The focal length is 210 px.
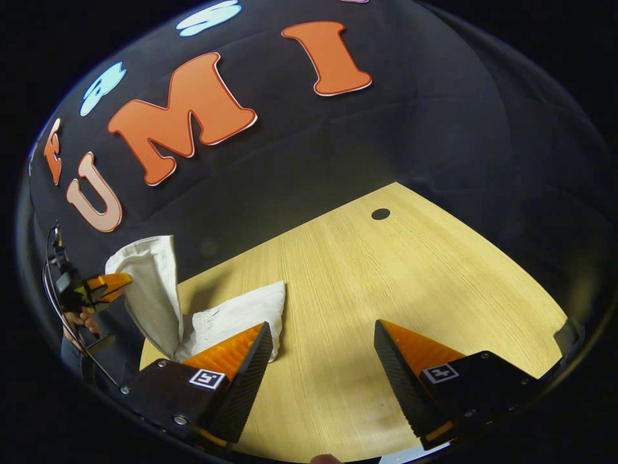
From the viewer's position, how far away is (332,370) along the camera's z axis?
26.9 centimetres

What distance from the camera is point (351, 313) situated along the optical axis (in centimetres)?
35.2

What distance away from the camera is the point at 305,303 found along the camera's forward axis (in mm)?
421

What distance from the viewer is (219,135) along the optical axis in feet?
1.370

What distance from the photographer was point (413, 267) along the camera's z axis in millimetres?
370

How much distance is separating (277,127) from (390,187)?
0.419 metres

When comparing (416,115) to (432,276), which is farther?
(416,115)

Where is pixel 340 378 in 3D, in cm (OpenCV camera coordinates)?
(4.9, 26.7, 25.1)

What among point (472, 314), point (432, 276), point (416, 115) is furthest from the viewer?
point (416, 115)

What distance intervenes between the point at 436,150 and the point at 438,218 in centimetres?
27.4

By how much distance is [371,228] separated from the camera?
52.2 cm

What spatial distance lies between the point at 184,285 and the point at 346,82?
0.996 metres

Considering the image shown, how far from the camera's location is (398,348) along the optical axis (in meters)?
0.094

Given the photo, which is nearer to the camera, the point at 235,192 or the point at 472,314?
the point at 472,314

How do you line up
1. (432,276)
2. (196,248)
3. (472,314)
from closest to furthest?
(472,314) → (432,276) → (196,248)

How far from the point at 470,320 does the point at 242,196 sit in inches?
24.62

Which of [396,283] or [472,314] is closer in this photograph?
[472,314]

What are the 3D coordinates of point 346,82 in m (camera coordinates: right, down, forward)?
(0.087, -0.424, 0.383)

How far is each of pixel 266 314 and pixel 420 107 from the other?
29.00 inches

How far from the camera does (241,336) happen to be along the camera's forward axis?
0.386ft

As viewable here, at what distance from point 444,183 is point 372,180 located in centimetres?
25.1

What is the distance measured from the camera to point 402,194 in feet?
1.889

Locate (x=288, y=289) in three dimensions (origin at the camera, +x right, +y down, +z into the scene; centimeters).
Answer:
(-5.2, 15.7, 48.2)
